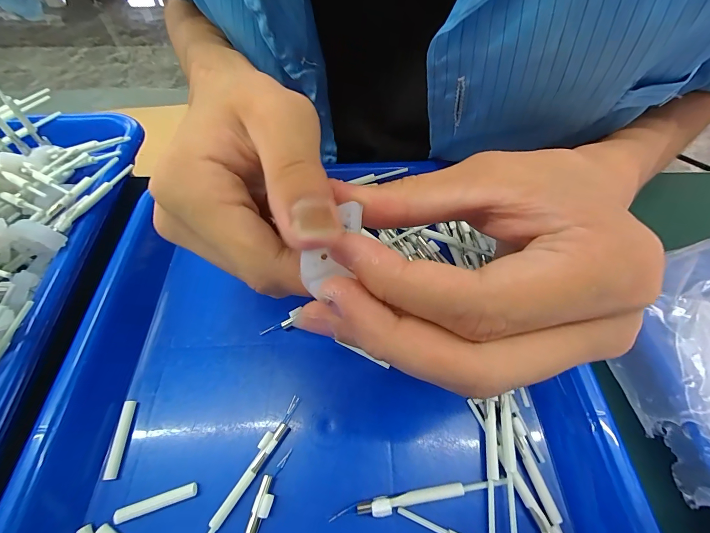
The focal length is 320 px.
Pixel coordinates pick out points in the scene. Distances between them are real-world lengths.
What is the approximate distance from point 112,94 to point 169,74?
272 millimetres

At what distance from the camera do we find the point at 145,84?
1.509 m

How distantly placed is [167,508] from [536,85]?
0.249 m

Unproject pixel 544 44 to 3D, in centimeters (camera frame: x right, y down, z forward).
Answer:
(7.5, -8.8, 12.7)

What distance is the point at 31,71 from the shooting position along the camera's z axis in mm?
1688

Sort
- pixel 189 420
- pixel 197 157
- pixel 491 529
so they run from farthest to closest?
1. pixel 189 420
2. pixel 491 529
3. pixel 197 157

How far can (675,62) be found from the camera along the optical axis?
5.24 inches

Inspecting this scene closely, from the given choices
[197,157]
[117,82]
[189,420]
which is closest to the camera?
[197,157]

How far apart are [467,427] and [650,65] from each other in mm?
178

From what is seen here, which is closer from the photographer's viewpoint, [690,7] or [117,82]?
[690,7]

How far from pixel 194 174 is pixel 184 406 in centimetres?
12.4

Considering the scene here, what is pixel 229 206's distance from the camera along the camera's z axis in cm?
11.1

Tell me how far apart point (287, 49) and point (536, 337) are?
0.625ft

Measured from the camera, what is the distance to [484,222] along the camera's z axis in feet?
0.393

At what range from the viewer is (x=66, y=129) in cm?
25.4

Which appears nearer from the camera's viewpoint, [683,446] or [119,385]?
[683,446]

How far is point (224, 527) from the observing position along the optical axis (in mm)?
139

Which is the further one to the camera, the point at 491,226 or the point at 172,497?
the point at 172,497

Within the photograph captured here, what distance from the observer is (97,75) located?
1.587m

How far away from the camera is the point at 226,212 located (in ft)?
0.361

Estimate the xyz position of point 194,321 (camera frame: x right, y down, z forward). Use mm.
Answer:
(-96, 33, 192)

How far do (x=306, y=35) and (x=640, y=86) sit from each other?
16.7 cm

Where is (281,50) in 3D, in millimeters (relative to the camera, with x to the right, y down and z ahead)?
(-41, -121, 178)
